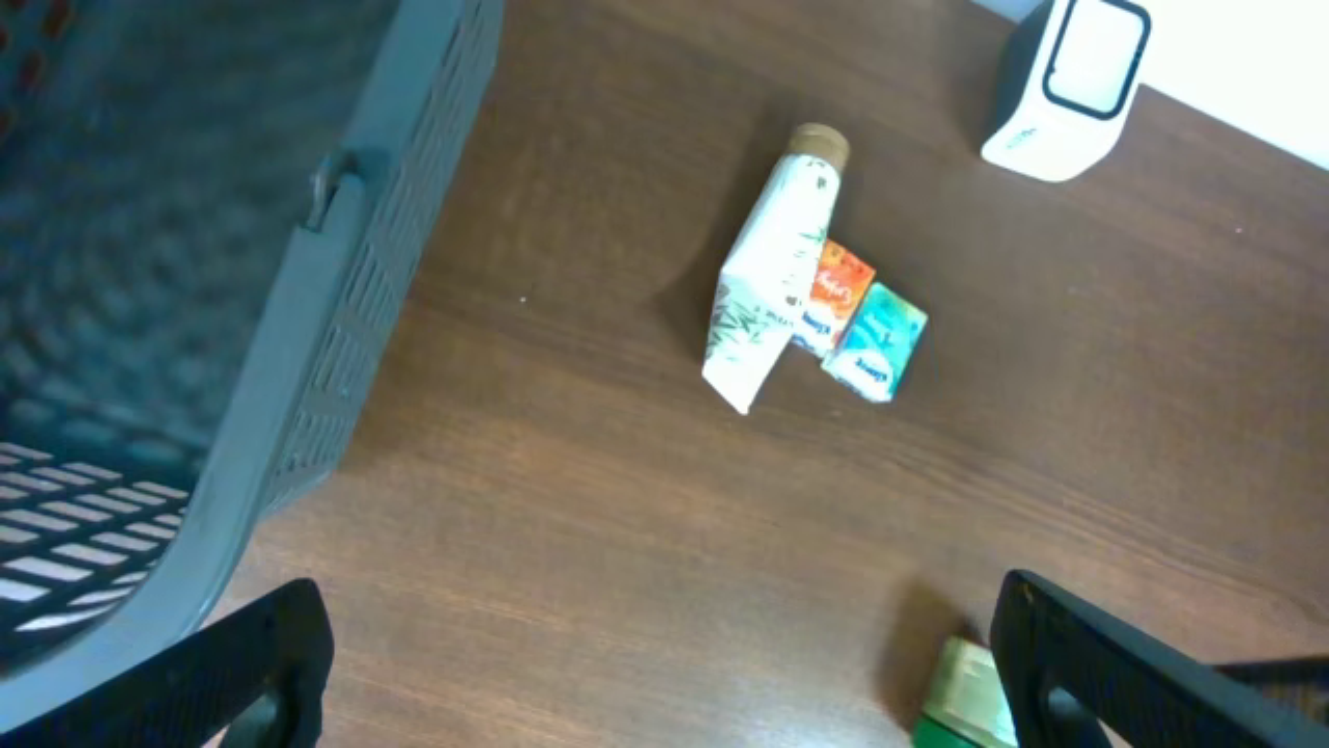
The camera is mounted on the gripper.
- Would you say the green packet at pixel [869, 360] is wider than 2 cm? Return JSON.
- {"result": true}
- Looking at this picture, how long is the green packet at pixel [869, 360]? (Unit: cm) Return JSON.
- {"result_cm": 7.8}
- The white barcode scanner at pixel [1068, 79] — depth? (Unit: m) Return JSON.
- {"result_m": 0.513}
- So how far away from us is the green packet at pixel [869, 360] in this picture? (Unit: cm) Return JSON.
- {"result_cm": 48.8}
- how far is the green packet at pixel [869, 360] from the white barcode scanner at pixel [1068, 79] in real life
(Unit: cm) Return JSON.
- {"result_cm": 27.1}
